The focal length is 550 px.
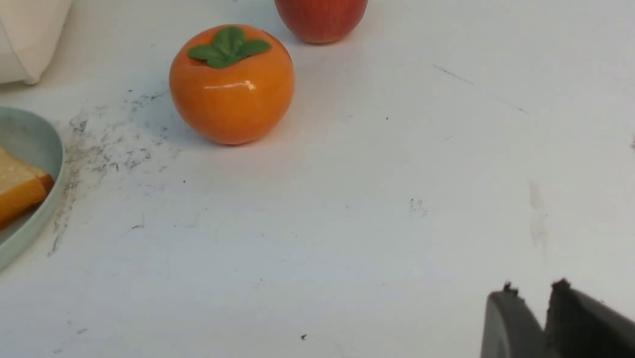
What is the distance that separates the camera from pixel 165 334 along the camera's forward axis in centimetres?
26.7

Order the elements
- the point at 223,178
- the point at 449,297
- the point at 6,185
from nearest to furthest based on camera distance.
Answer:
the point at 449,297 < the point at 6,185 < the point at 223,178

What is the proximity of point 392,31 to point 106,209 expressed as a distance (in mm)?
294

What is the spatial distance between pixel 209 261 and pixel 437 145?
0.168 meters

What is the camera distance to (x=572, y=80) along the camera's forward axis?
41.4 centimetres

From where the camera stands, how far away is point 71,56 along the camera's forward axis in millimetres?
504

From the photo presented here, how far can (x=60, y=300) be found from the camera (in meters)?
0.289

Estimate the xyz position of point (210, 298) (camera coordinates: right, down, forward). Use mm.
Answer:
(-55, 62, 282)

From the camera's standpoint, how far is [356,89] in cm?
42.8

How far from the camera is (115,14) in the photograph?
1.863ft

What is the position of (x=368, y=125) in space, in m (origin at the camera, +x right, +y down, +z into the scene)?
(0.036, -0.038, 0.390)

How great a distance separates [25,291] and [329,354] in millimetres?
169

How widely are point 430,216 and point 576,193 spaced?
0.285 feet

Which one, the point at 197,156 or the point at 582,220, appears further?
the point at 197,156

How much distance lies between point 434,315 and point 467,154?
130 millimetres

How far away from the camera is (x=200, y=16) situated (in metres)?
0.552

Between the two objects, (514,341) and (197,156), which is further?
(197,156)

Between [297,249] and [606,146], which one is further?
[606,146]

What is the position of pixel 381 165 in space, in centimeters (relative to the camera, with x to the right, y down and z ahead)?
(4.1, -0.8, 35.4)

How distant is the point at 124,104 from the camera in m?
0.435

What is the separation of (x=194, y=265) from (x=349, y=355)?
0.335ft

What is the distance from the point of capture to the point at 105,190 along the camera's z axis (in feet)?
1.168

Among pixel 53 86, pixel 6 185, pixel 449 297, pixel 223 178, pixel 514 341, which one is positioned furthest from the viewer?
pixel 53 86
